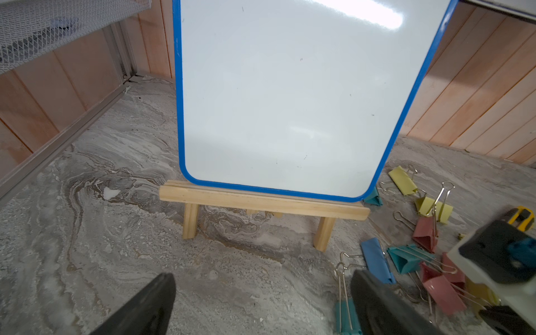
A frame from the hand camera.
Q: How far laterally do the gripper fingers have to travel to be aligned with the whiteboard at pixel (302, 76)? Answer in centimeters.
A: 3.3 cm to the right to line up with the whiteboard at pixel (302, 76).
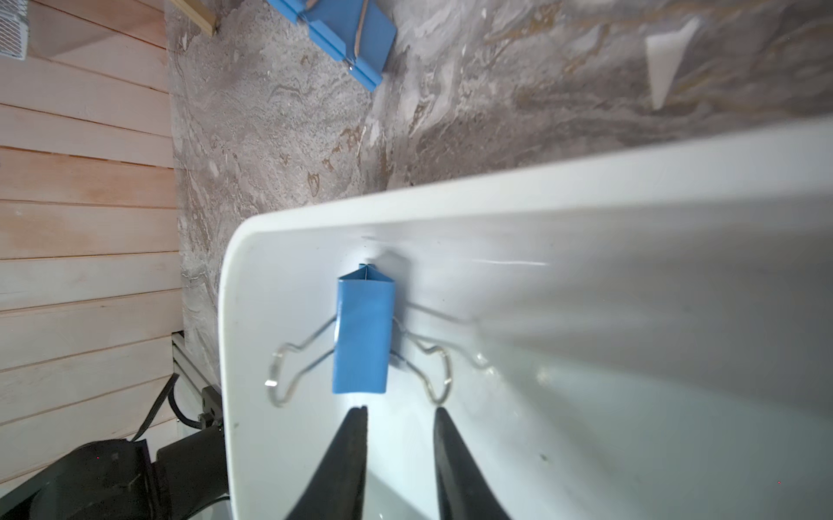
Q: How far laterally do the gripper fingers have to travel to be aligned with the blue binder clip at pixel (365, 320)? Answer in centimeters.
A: 1.6 cm to the left to line up with the blue binder clip at pixel (365, 320).
